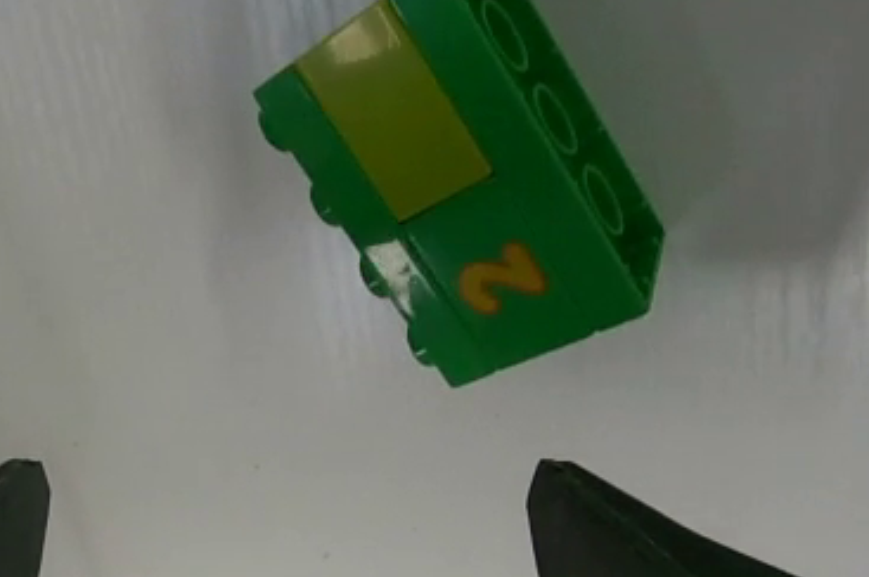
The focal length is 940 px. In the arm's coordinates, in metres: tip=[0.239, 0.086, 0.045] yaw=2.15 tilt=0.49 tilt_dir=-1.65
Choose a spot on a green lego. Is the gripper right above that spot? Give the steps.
Green lego: pixel (474, 171)
Where the gripper would land: (404, 301)
Error right in the picture ≈ 0.019 m
Error up in the picture ≈ 0.044 m
Picture right, in the arm's axes = (cos(yaw), sin(yaw)) = (cos(2.15), sin(2.15)) = (-0.547, 0.837)
Picture up, in the arm's axes = (-sin(yaw), cos(yaw)) = (-0.837, -0.547)
Move = error right × picture right + error up × picture up = 0.019 × (-0.547, 0.837) + 0.044 × (-0.837, -0.547) = (-0.047, -0.008) m
Target = tip + move = (0.239, 0.086) + (-0.047, -0.008) = (0.192, 0.078) m
Length of the move = √((-0.047)² + (-0.008)²) = 0.048 m
Lined up (within 0.02 m)? 0.048 ≥ 0.02, so no
